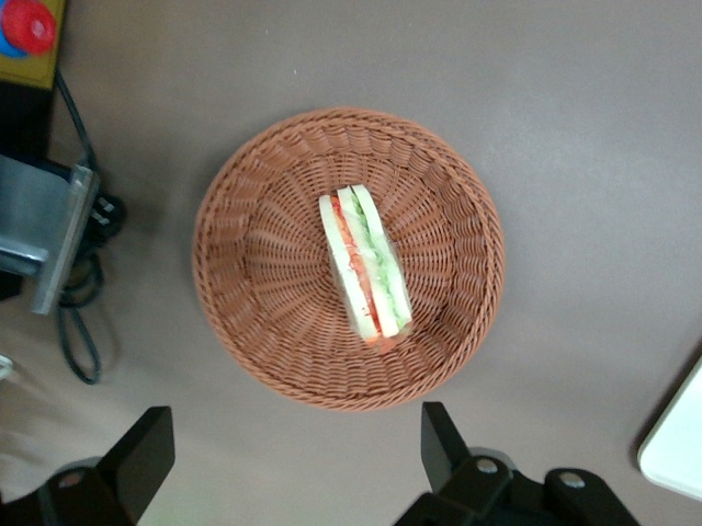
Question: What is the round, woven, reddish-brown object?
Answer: It is a wicker basket.

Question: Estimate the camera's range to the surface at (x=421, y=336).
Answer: 45.3 centimetres

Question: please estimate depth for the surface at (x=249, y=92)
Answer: 41.9 centimetres

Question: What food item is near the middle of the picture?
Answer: A wrapped sandwich

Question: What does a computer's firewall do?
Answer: It monitors network traffic and blocks connections that aren't allowed by its rules.

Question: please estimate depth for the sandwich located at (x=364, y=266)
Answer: 34.3 centimetres

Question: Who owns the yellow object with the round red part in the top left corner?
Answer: I can't tell from the photo who owns it.

